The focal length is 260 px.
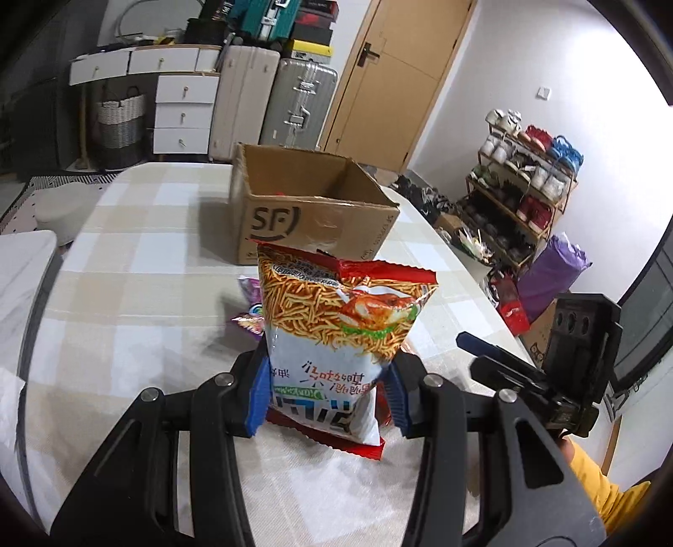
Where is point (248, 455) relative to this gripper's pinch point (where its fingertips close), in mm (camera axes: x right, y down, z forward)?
(-64, 115, 27)

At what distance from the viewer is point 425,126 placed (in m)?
2.15

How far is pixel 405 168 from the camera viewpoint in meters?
2.44

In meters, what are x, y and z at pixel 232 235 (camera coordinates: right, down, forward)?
(-0.129, -0.039, 0.330)

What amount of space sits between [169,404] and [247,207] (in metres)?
0.22

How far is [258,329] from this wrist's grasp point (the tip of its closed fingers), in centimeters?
9.4

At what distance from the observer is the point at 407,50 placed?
5.023 ft

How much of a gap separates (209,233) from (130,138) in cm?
141.3

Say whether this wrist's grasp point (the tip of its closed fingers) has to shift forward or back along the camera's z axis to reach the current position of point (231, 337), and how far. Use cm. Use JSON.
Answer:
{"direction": "forward", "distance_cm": 10.3}

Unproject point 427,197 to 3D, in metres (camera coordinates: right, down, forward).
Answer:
(0.734, -0.503, 1.808)

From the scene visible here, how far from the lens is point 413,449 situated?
19.6cm

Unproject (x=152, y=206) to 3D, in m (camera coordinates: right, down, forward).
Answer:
(-0.276, -0.092, 0.331)

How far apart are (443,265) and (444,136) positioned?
2115 mm

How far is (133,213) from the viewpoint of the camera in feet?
1.00

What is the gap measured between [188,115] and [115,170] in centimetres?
55.3

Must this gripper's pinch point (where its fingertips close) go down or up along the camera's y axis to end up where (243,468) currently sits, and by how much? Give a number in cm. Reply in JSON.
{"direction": "down", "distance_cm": 12.3}

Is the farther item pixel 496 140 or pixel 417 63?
pixel 417 63

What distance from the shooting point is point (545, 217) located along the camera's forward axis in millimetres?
1095

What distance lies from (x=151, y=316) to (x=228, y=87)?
1.34m

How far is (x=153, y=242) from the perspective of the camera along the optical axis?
0.925 ft

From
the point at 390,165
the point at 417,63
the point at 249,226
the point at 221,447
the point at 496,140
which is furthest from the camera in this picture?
the point at 390,165

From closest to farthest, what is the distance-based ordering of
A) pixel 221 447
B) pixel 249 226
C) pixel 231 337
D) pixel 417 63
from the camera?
pixel 221 447 < pixel 231 337 < pixel 249 226 < pixel 417 63

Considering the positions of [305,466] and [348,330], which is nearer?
[348,330]

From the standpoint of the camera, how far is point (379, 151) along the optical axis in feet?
7.25

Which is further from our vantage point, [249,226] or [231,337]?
[249,226]

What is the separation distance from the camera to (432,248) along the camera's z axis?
493mm

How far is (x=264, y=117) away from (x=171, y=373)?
4.698ft
